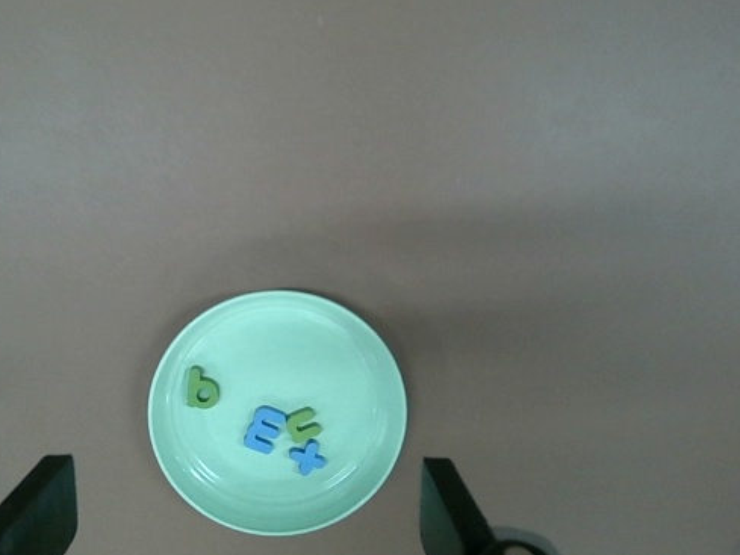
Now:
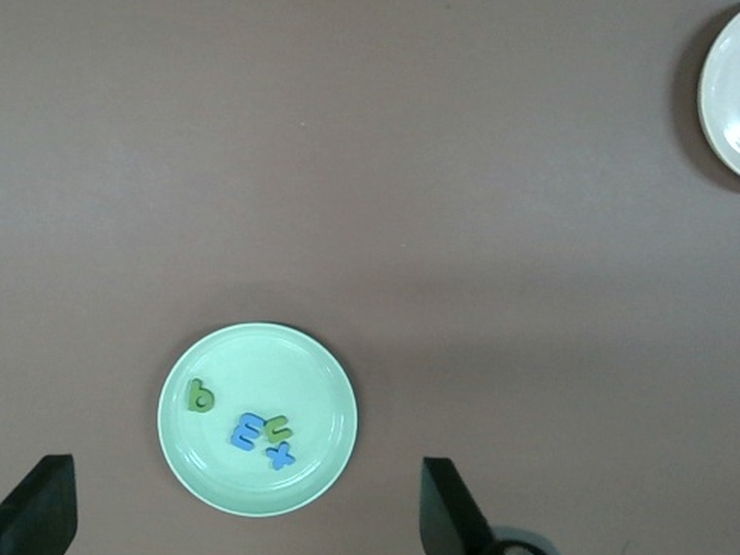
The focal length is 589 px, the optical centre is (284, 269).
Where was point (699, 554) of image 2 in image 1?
out of view
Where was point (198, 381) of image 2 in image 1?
[199, 369]
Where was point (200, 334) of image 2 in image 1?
[199, 309]
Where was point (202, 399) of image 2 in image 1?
[204, 392]
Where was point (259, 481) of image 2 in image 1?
[283, 490]
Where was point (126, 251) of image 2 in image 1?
[93, 205]
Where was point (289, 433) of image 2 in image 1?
[318, 429]
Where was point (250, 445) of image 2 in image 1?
[269, 446]
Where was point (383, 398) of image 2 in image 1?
[436, 378]
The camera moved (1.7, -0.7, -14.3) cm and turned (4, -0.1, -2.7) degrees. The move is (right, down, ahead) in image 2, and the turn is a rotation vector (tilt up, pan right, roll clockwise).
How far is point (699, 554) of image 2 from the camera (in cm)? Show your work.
Same point in image 1: out of view, so can't triangulate
Depth ≈ 63.3 cm
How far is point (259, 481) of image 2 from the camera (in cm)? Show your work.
Same point in image 1: (283, 490)
Lens distortion: small
Corrected for the turn = (283, 490) rotated by (-4, 0.1, 2.7) degrees = (272, 538)
Parallax in y = 538 - 481 = 57 px
Pixels from centre = 538 - 269 = 269 px
Depth = (focal length * move down - pixels from centre * move ahead) / parallax = (589 * (-0.7) - 269 * (-14.3)) / 57 = (-412.3 - (-3846.7)) / 57 = 3434.4 / 57 = 60.3 cm
